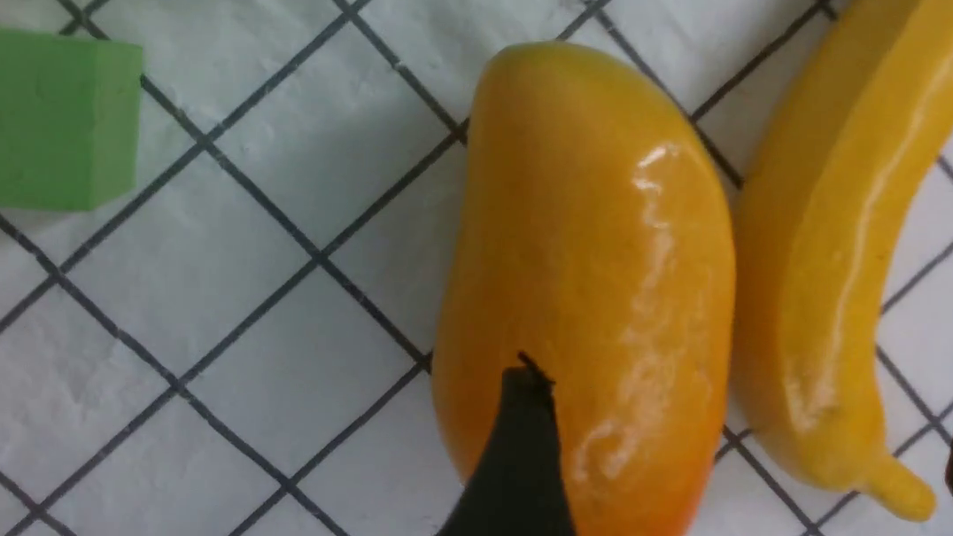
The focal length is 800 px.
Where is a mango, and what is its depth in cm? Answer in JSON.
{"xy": [587, 252], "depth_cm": 15.7}
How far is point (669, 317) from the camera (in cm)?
15.9
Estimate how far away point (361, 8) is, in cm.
19.7
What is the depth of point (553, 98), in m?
0.162
